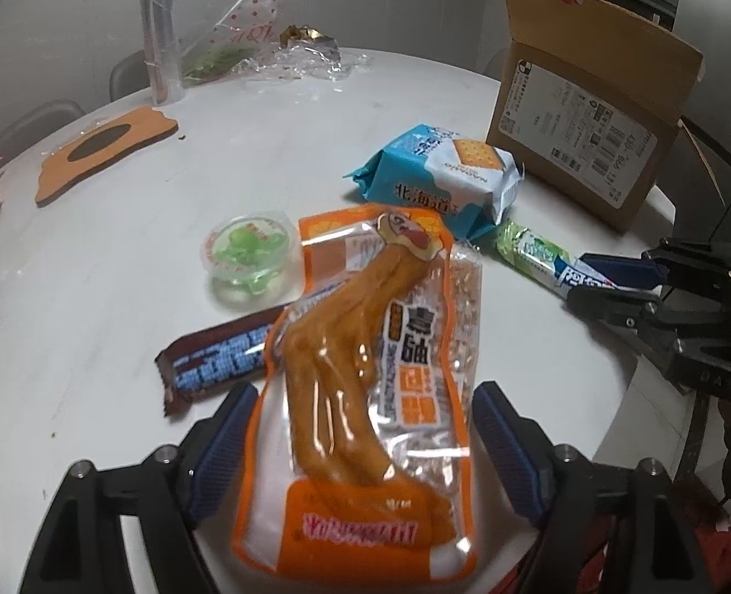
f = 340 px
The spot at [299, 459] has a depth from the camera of nine centimetres.
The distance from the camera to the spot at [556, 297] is seventeen centimetres.
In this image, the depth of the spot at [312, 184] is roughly twenty-two centimetres.
